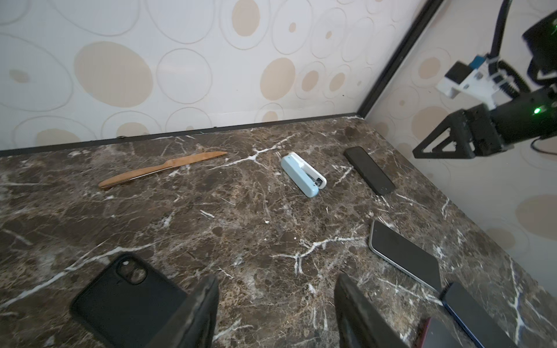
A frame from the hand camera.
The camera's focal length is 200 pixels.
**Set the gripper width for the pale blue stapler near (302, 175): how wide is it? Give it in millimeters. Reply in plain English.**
The pale blue stapler near (302, 175) is roughly 52 mm across.

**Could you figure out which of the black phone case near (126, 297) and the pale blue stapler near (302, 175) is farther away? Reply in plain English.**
Between the pale blue stapler near (302, 175) and the black phone case near (126, 297), the one that lies farther from the camera is the pale blue stapler.

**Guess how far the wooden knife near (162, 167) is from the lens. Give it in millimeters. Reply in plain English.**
The wooden knife near (162, 167) lies at roughly 354 mm from the camera.

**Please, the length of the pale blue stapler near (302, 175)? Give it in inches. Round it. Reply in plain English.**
Lengthwise, the pale blue stapler near (302, 175) comes in at around 4 in.

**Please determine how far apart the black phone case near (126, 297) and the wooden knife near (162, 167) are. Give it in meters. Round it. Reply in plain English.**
A straight line from the black phone case near (126, 297) to the wooden knife near (162, 167) would be 0.19 m long.

